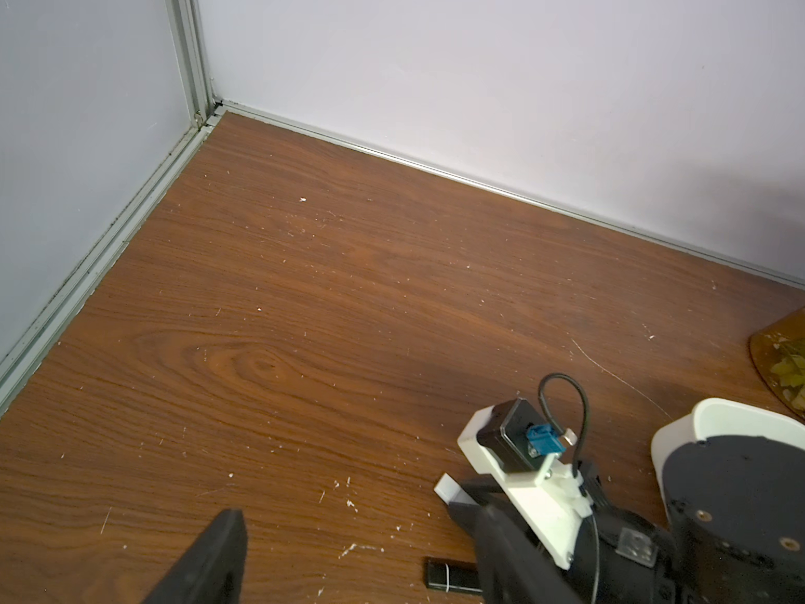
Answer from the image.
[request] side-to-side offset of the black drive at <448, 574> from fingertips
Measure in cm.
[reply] right 6.9 cm
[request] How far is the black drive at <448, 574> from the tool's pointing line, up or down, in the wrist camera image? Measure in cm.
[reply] down 21.3 cm
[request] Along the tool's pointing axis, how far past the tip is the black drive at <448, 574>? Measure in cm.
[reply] 10.0 cm
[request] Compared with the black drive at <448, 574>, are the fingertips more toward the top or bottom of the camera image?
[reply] top
